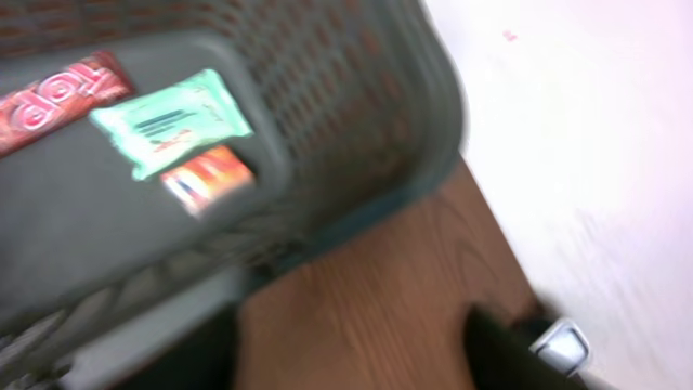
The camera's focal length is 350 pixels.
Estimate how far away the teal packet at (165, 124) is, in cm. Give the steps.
Physical size ≈ 13.2 cm
Edge pixels: (115, 146), (231, 96)
Size in pixels = √((231 - 115)² + (146 - 96)²) = 126 px
Distance = focal length · physical size / size in pixels = 350 · 13.2 / 126 = 36.7 cm
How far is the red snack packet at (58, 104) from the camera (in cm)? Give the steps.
Physical size ≈ 4.4 cm
Edge pixels: (45, 78), (67, 122)
Size in pixels = √((67 - 45)² + (122 - 78)²) = 49 px
Distance = focal length · physical size / size in pixels = 350 · 4.4 / 49 = 31.4 cm
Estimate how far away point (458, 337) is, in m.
0.087
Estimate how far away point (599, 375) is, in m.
0.621
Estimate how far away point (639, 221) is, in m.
0.444
